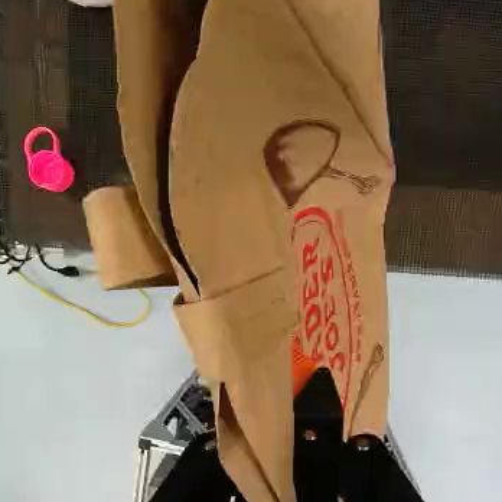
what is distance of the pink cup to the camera approximately 46.2 cm
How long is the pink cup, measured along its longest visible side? approximately 9.0 cm
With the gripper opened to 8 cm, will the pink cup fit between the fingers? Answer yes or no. yes
